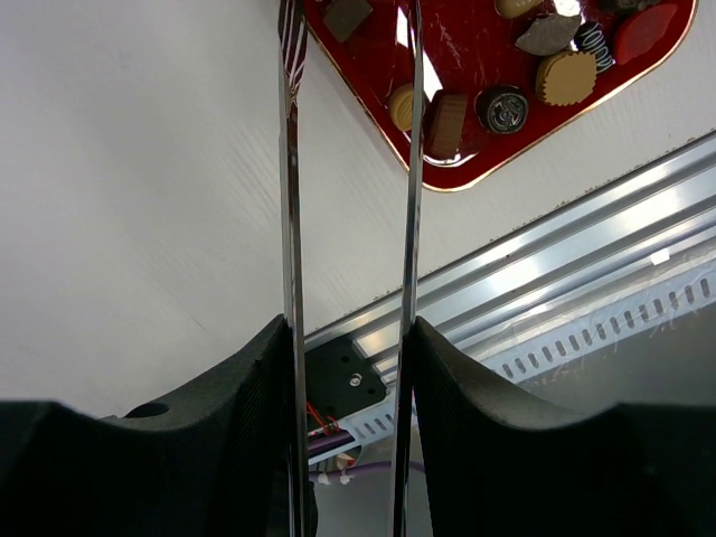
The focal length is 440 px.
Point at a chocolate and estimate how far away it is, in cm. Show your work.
Position in the image: (500, 106)
Endpoints: (476, 110), (528, 110)
Size in the image = 528 − 476 = 52 px
Real size ≈ 2.9 cm
Depth = focal length × real size / size in the image = 440 × 2.9 / 52 = 24.5 cm
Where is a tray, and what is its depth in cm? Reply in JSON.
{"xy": [473, 56], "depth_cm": 24.5}
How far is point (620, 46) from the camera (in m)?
0.231
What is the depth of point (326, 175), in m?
0.283
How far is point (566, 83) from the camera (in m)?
0.234
